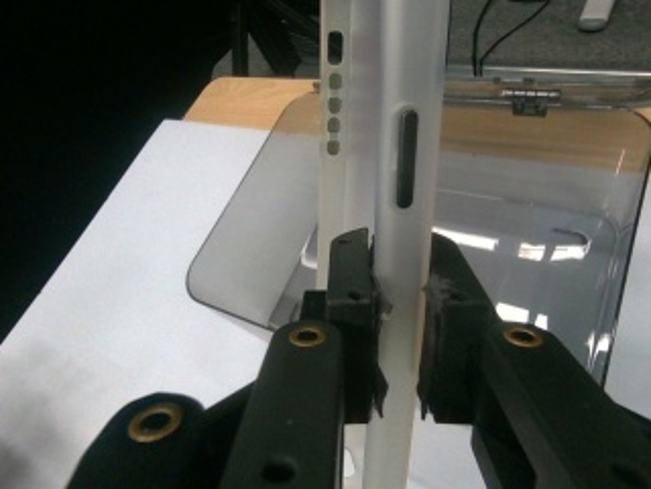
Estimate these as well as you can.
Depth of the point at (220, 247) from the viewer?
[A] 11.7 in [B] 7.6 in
[A]
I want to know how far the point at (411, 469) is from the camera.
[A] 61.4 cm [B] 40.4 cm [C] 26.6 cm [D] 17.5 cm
[C]
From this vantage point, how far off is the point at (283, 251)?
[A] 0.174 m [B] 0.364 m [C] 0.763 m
[B]
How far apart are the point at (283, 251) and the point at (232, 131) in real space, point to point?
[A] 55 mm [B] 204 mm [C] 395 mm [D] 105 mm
[B]
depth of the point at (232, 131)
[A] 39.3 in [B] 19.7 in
[B]
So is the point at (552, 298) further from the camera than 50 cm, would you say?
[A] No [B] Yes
[A]
